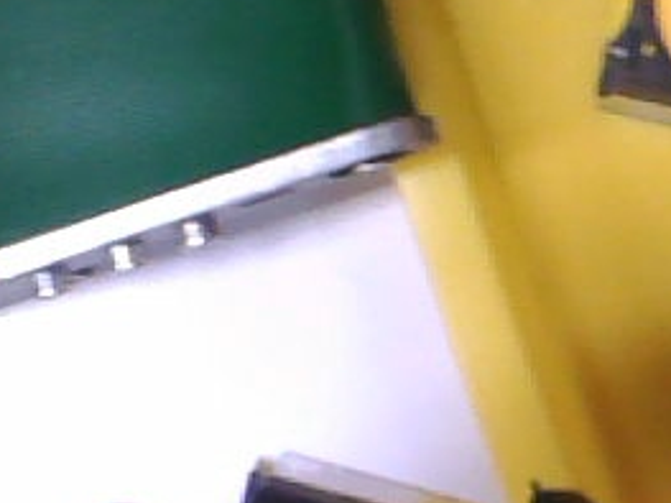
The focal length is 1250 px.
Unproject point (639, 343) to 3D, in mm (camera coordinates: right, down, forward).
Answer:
(68, 21, 284)

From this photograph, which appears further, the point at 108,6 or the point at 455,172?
the point at 455,172

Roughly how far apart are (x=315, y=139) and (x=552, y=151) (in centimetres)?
8.4

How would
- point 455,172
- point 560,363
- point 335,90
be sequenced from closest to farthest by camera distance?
point 335,90 → point 455,172 → point 560,363

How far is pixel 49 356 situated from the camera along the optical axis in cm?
29.3

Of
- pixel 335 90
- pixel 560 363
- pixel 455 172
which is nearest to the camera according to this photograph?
pixel 335 90

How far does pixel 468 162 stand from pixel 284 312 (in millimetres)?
59

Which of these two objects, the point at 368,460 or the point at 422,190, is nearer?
the point at 422,190

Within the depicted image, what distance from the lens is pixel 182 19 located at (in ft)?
0.728

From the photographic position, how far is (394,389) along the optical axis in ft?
0.948

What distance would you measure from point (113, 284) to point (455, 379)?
83 mm

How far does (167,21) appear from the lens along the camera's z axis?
0.222 meters

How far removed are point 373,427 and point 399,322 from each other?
25 millimetres

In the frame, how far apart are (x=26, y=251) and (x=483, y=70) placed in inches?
4.60

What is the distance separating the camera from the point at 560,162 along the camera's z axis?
0.936ft

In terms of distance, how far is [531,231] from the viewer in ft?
0.936

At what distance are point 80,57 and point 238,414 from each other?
0.336 feet

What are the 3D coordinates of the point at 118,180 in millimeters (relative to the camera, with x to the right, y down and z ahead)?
(-38, -13, 221)

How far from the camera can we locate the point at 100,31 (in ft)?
0.730

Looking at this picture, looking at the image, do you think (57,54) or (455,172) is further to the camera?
(455,172)

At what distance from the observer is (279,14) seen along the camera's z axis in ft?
0.726

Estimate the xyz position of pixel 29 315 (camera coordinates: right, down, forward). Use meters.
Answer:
(-0.072, 0.015, 0.294)

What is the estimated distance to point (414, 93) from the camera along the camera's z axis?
0.745 ft
